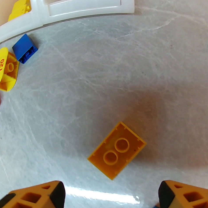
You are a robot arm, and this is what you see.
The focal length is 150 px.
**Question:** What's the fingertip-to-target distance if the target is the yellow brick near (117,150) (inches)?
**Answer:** Close to 1.7 in.

